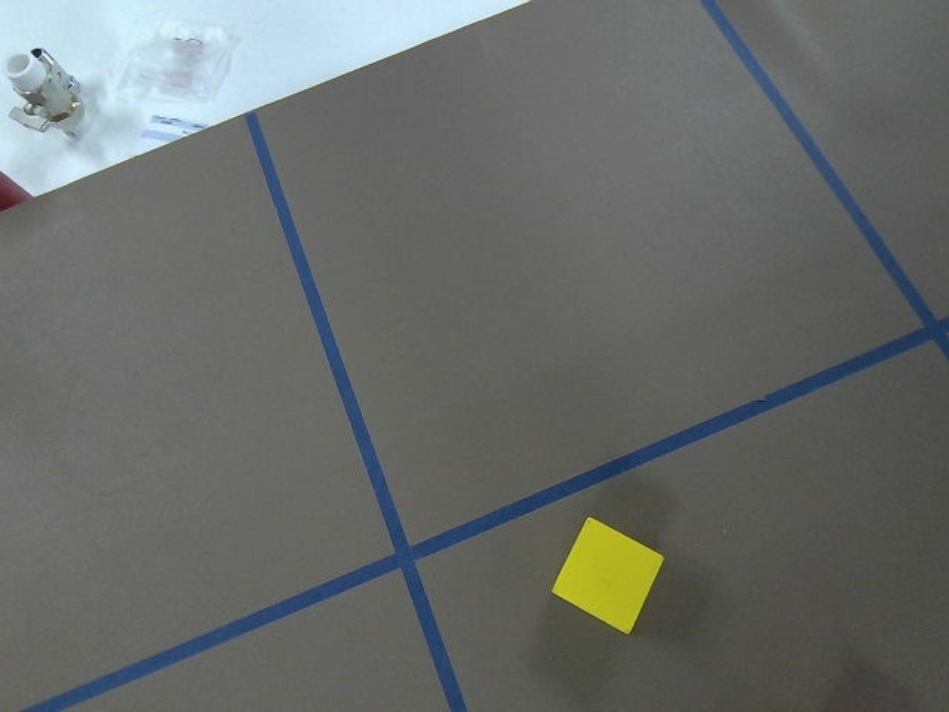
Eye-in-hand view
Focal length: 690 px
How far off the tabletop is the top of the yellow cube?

about 5.1cm

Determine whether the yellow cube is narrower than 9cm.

yes

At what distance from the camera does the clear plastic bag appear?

about 67.7cm

